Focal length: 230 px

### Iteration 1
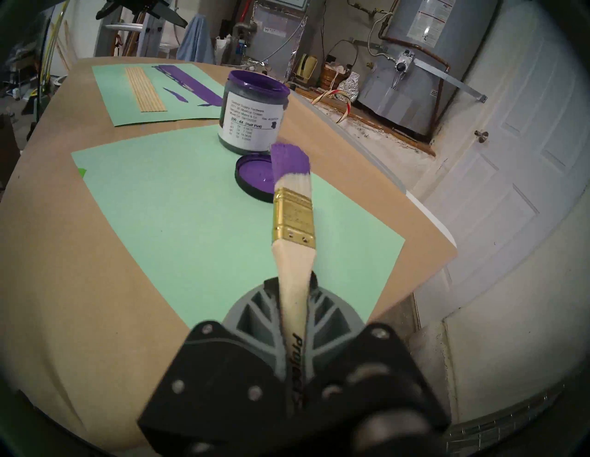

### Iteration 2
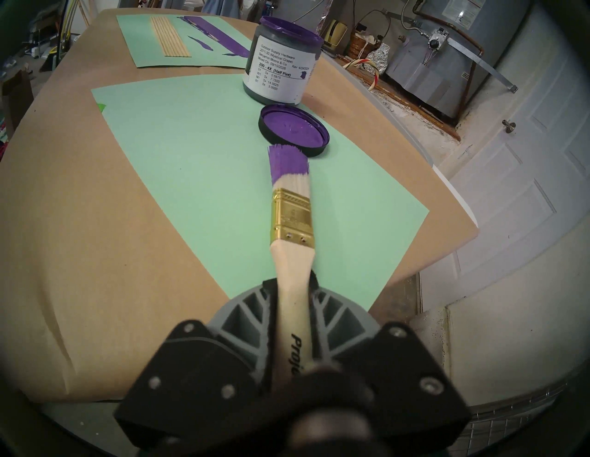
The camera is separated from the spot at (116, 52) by 20.8 centimetres.
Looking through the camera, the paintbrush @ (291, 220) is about 13.7 centimetres away.
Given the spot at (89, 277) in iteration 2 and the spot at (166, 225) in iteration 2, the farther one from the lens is the spot at (166, 225) in iteration 2.
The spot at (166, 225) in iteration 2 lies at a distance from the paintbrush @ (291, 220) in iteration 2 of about 7.2 centimetres.
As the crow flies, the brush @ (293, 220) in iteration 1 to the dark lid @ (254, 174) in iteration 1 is 11.4 centimetres.
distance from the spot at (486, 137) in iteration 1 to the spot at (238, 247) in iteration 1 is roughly 150.0 centimetres
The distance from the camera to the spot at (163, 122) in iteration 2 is 16.7 centimetres.
